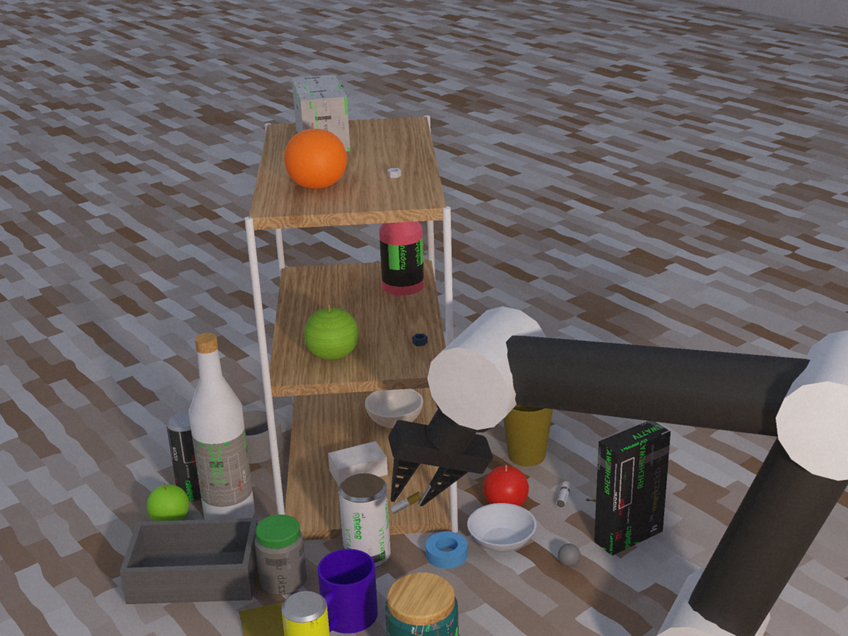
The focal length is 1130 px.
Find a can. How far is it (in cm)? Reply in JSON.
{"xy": [365, 516], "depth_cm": 154.0}
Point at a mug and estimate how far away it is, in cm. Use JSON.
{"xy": [350, 599], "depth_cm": 144.8}
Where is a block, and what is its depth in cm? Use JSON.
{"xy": [357, 461], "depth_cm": 173.6}
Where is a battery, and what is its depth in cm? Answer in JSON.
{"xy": [563, 494], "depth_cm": 170.4}
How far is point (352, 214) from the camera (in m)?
1.42
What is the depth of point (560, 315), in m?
2.26
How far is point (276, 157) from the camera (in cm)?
161.9
